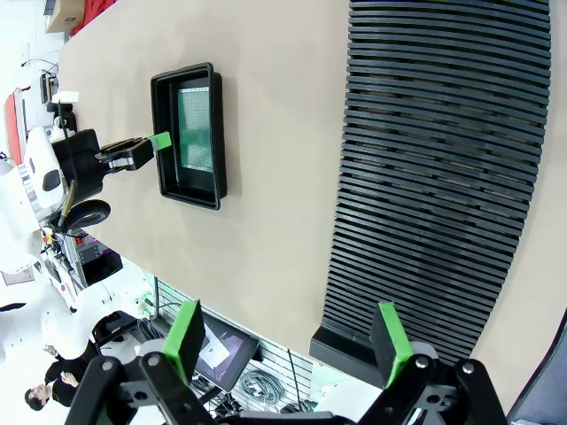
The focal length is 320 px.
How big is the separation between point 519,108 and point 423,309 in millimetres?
208

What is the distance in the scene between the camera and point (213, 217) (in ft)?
1.53

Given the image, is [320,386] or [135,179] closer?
[135,179]

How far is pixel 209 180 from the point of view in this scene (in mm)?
445

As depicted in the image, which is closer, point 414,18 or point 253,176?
point 414,18

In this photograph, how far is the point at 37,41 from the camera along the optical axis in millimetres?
2165

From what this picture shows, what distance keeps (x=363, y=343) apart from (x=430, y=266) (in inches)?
5.09

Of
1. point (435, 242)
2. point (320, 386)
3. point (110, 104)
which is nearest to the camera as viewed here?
point (435, 242)

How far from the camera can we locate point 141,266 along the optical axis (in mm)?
681

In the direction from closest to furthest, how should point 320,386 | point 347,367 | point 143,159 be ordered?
point 347,367 → point 143,159 → point 320,386

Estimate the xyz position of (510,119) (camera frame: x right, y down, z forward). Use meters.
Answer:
(0.177, -0.079, 0.193)

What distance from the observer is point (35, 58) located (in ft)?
7.32

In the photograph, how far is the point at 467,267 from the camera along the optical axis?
0.25 meters

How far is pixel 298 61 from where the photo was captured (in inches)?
12.19

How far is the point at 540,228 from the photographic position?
212 mm

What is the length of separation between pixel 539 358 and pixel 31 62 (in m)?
3.91

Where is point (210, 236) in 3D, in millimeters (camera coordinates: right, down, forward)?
(-114, 25, 487)

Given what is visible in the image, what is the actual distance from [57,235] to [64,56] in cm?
140.4

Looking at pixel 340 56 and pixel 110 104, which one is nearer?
pixel 340 56

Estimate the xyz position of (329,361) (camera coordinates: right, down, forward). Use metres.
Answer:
(0.055, 0.169, 0.353)

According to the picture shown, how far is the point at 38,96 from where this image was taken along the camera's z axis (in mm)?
2403

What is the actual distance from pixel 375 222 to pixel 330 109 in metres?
0.12

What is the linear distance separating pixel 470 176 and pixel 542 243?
0.10 metres
